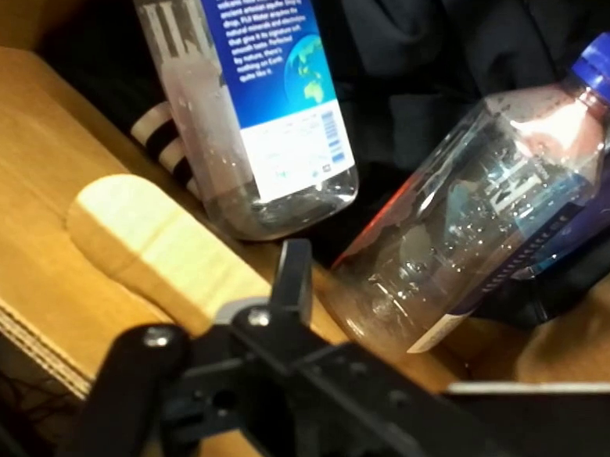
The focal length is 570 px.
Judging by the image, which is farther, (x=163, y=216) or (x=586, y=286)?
(x=586, y=286)

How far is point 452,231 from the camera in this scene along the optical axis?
0.276 m

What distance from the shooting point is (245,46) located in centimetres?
23.8

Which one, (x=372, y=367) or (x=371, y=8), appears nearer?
(x=372, y=367)

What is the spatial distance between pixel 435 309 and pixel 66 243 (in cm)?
17.6

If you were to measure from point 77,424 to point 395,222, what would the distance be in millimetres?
226

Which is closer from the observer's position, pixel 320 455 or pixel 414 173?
pixel 320 455

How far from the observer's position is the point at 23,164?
23.2 cm

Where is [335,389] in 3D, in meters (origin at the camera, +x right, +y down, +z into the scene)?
(0.005, 0.025, 0.089)

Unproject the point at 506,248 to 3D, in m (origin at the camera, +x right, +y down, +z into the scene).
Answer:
(0.095, 0.010, 0.264)

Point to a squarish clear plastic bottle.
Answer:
[242, 83]

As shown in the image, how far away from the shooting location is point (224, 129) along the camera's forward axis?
25.2cm

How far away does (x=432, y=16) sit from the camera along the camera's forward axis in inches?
10.19

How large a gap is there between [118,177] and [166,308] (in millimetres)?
51

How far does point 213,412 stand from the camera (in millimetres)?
117

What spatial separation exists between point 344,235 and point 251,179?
9.0cm

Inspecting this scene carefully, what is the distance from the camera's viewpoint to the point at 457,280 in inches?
11.07

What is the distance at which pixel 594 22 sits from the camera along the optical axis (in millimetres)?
265

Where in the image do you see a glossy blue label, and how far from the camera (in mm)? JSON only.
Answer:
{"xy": [258, 37], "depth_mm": 239}
